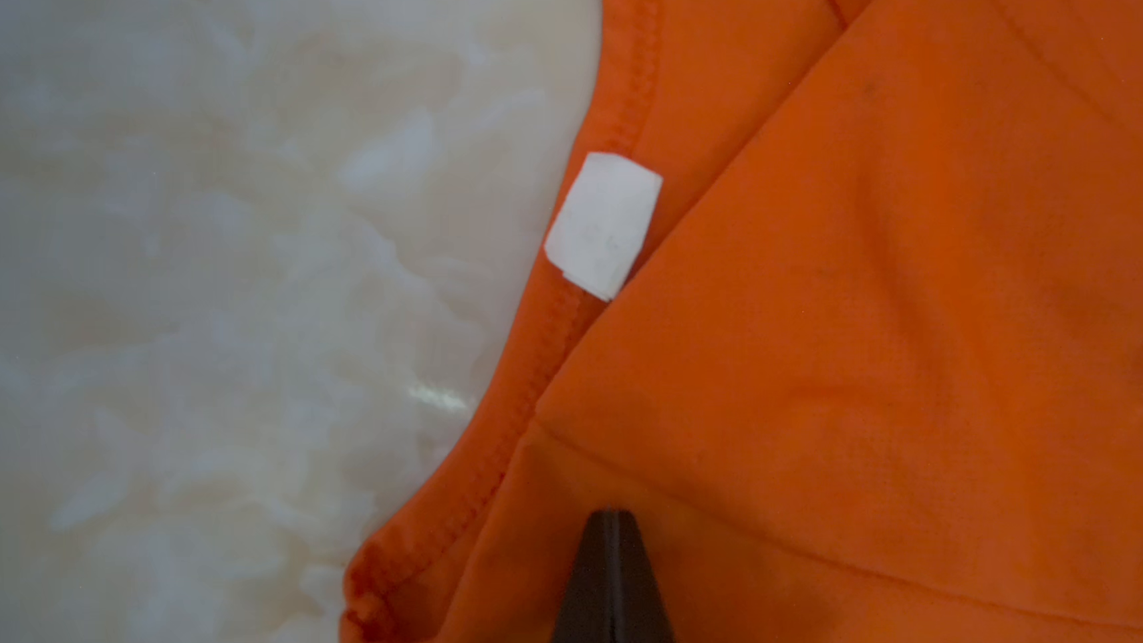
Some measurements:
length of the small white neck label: 2.7cm
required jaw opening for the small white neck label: 1.9cm
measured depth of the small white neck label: 9.5cm
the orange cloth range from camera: 9.2cm
